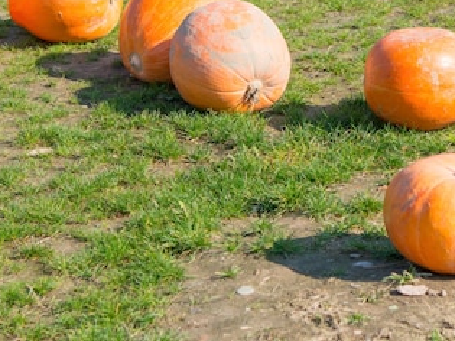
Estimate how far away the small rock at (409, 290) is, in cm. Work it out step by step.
Opposite edges: (395, 290), (428, 290)
Real size ≈ 14.5 cm
Size in the image = 428 − 395 = 33 px
Focal length ≈ 1050 px
Depth = focal length × real size / size in the image = 1050 × 14.5 / 33 = 461.4 cm
